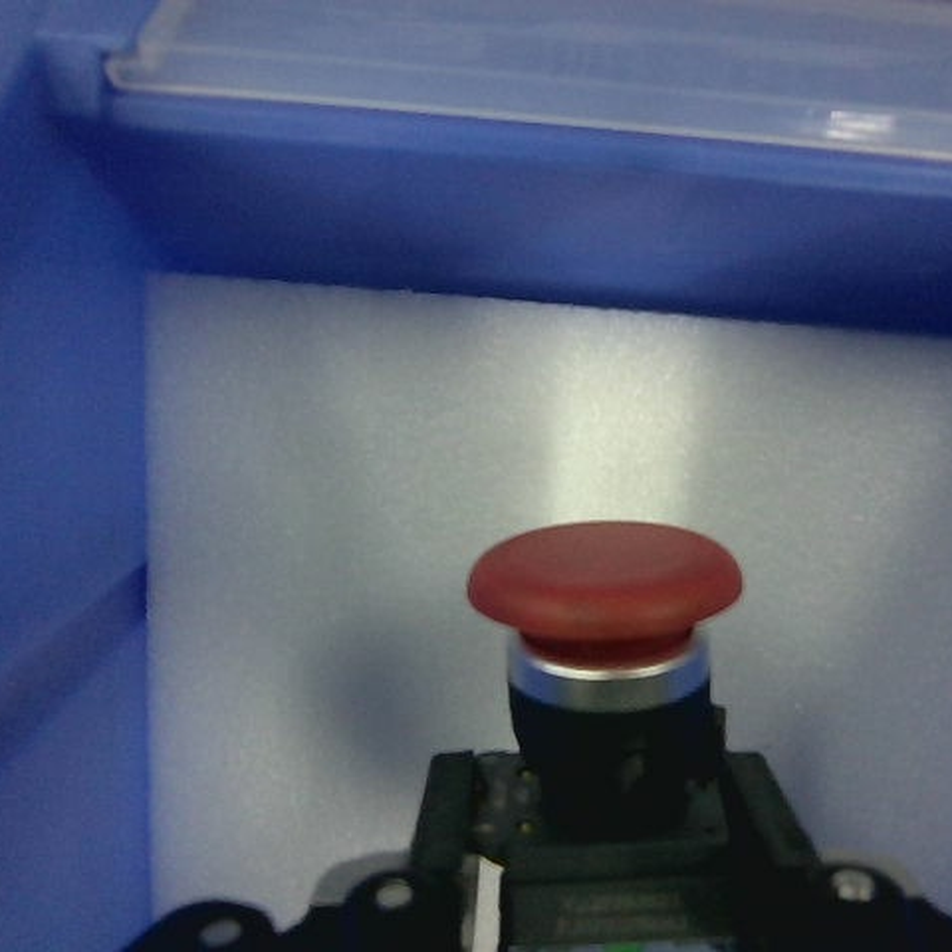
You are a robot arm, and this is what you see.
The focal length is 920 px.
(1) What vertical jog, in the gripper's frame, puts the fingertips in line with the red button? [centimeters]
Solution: 4.3 cm up
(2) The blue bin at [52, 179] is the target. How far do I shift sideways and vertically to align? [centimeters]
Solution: 7.5 cm left, 10.1 cm up
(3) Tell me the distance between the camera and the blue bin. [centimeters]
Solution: about 12.2 cm
